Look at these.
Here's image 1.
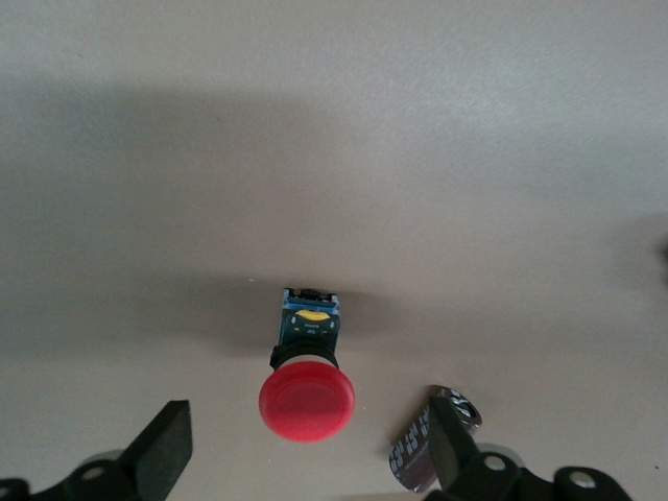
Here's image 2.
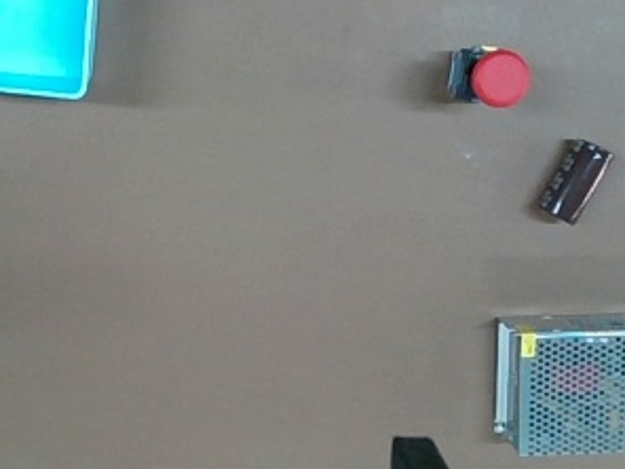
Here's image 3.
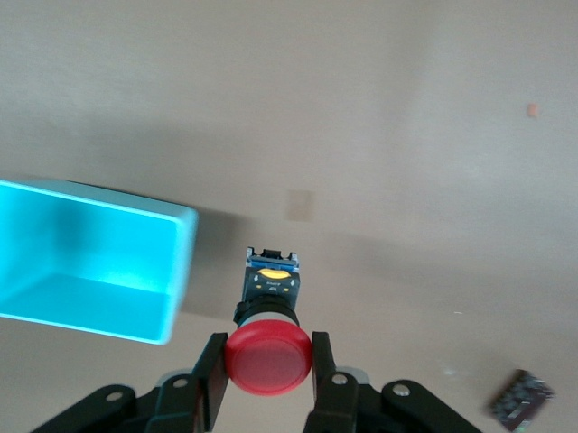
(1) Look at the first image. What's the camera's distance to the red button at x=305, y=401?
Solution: About 15.4 centimeters
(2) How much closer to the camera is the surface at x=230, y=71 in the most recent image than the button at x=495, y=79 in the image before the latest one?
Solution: 25.7 centimeters
